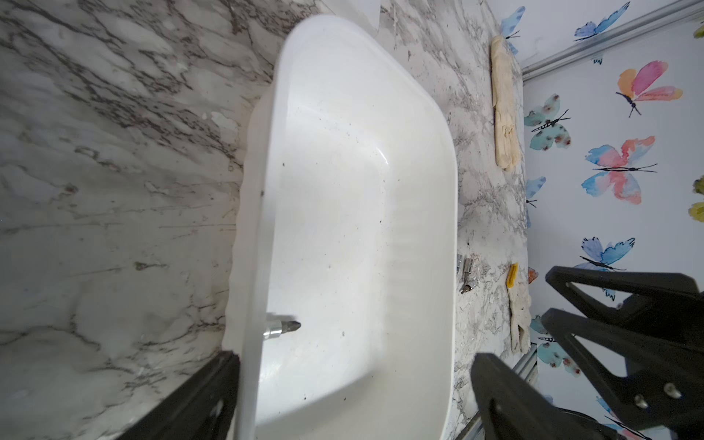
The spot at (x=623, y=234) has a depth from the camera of 57.8 cm.
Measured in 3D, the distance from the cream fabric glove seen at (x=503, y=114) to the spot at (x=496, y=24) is 20.0 cm.
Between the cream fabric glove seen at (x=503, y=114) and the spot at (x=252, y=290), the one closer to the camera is the spot at (x=252, y=290).
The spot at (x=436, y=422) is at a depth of 17.5 cm.
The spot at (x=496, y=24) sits 53.0 cm from the camera.
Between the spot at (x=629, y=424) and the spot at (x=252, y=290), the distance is 23.0 cm.
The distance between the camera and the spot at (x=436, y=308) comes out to 19.7 cm.
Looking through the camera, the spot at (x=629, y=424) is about 14.8 cm away.
